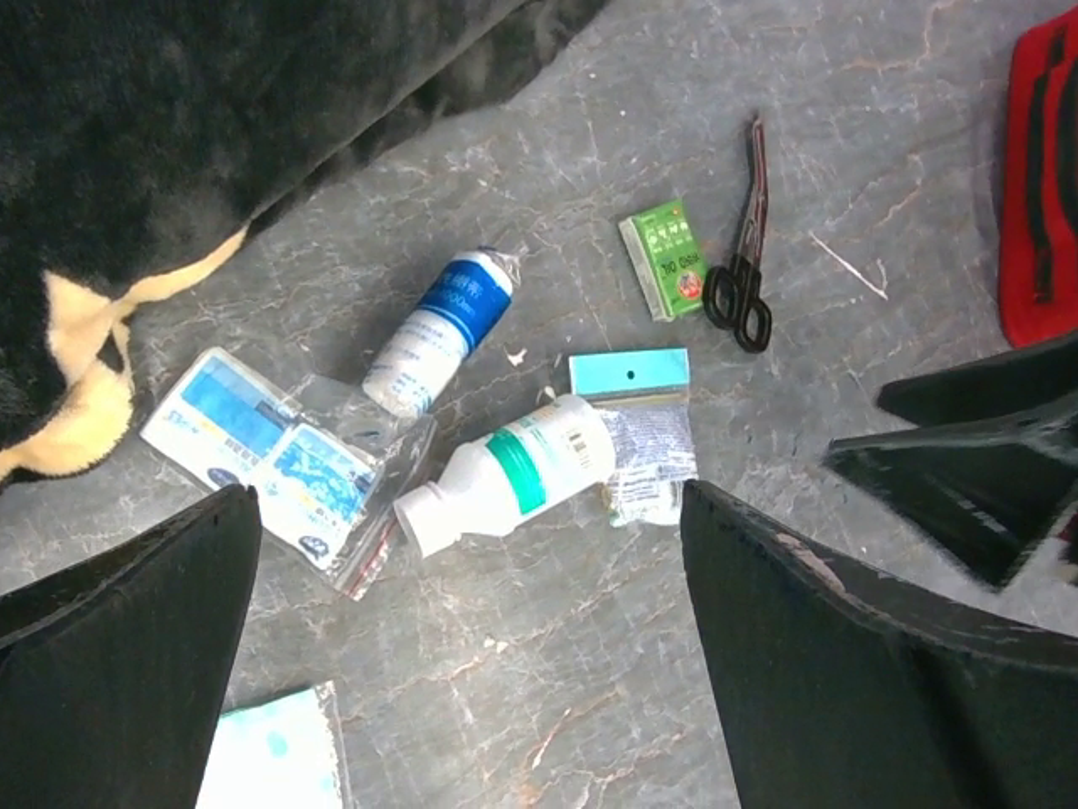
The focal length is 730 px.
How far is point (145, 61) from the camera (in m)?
0.201
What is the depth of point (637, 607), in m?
0.382
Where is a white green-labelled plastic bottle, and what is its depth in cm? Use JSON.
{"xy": [511, 472], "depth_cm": 32.0}
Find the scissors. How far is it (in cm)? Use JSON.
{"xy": [735, 307], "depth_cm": 39.8}
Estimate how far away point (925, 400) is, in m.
0.329
